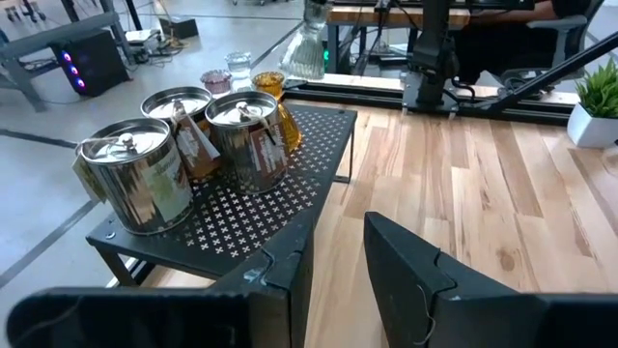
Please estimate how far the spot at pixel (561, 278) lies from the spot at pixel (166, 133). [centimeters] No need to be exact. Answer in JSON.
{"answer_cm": 51}
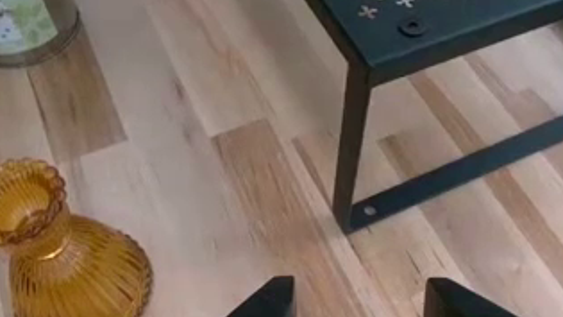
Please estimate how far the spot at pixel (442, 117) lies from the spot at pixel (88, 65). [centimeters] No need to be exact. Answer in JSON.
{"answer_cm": 23}
